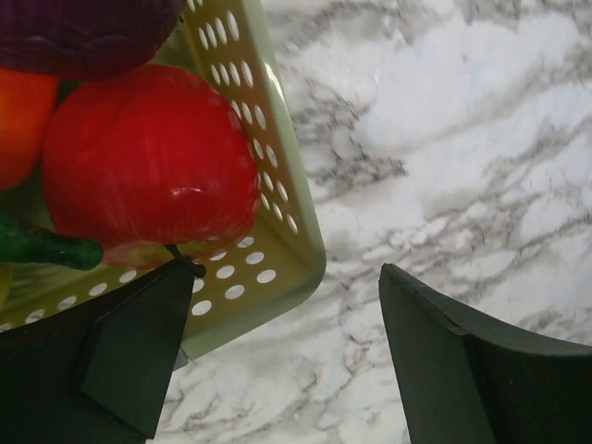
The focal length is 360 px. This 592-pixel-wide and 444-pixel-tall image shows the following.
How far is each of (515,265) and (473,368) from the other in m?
0.322

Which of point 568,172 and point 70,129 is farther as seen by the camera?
point 568,172

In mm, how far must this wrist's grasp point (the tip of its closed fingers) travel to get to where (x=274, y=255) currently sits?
14

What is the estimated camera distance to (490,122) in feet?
0.865

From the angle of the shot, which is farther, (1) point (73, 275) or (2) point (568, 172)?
(2) point (568, 172)

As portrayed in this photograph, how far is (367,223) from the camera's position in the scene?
0.830ft

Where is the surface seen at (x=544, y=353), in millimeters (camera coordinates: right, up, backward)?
(39, -20, -57)

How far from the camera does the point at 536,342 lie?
0.069 metres

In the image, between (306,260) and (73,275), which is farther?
(73,275)

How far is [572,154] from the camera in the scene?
31.3 cm

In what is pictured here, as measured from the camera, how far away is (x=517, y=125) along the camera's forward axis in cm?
27.5

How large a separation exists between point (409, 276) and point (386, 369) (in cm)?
22.9

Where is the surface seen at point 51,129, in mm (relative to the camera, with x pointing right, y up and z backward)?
(-80, 31, -115)

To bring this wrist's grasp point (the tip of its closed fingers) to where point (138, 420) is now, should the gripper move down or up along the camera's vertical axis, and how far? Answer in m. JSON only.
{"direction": "down", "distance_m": 0.036}

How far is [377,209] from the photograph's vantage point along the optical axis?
0.826ft

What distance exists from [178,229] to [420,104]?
0.182 meters

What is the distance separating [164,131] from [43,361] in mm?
78

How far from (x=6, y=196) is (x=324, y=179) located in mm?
163

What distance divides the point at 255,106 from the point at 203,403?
0.712ft

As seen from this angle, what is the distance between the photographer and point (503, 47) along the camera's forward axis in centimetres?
24.4

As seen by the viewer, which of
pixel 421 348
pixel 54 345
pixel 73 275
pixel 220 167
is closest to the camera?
pixel 54 345

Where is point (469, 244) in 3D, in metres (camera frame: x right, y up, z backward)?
(0.144, -0.015, -0.303)

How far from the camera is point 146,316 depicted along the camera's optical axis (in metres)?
0.105

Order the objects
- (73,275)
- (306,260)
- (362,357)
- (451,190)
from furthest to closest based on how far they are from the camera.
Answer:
1. (362,357)
2. (451,190)
3. (73,275)
4. (306,260)

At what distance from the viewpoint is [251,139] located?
14.4 cm

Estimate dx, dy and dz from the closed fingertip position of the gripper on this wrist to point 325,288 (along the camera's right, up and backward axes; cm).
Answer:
(2.5, -2.5, -11.0)

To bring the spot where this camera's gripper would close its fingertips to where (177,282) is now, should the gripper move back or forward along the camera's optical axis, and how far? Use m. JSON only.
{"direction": "back", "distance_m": 0.019}
